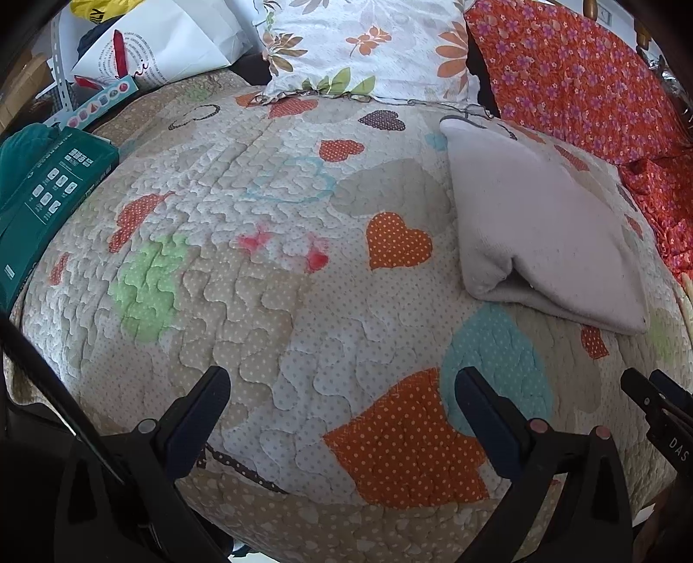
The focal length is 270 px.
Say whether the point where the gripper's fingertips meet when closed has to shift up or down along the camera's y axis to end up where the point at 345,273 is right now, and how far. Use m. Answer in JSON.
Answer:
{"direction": "up", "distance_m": 0.046}

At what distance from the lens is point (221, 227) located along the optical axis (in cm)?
20.6

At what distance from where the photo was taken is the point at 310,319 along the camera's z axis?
158mm

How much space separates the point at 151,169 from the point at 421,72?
0.46 meters

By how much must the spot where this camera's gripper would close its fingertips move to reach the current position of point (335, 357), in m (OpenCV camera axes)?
(-0.004, 0.003, 0.017)

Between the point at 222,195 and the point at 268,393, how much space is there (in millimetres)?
202

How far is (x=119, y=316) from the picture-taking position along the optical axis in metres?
0.15

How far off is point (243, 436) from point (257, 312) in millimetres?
76

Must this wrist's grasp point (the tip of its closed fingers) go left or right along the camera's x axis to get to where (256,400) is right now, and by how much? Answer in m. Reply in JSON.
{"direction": "left", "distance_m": 0.048}

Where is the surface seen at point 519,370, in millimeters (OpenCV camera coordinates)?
(111, 51, 135)

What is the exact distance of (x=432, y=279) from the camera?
0.18m

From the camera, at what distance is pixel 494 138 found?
0.833 feet

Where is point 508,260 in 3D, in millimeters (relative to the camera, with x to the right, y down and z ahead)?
(96, -17, 132)

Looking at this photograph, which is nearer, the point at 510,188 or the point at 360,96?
the point at 510,188

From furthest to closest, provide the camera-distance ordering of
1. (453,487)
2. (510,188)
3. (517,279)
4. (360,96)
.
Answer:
(360,96) > (510,188) > (517,279) > (453,487)

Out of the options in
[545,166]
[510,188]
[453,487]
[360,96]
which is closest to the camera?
[453,487]

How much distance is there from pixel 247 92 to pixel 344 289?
557mm

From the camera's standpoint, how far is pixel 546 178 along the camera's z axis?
0.662 ft

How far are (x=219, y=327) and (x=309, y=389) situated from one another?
0.226 ft

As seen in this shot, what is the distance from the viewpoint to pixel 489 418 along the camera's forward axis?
0.07 meters

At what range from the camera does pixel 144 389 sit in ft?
0.43

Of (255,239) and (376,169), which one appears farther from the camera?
(376,169)

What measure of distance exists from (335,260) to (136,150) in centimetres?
43.3

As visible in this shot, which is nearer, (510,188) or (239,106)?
(510,188)

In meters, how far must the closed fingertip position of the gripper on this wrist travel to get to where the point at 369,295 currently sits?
0.05

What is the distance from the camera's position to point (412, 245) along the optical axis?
0.20 m

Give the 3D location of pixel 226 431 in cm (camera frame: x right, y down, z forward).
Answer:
(-6.6, 8.0, 12.4)
